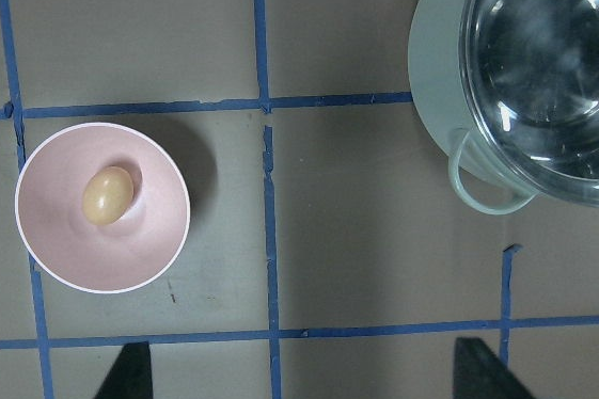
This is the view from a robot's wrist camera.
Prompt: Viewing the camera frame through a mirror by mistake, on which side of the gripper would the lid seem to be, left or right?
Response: left

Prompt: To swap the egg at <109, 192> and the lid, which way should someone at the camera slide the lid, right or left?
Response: left

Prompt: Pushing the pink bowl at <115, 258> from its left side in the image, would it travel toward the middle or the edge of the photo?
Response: the middle

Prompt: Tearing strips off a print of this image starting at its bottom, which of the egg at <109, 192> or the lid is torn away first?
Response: the egg

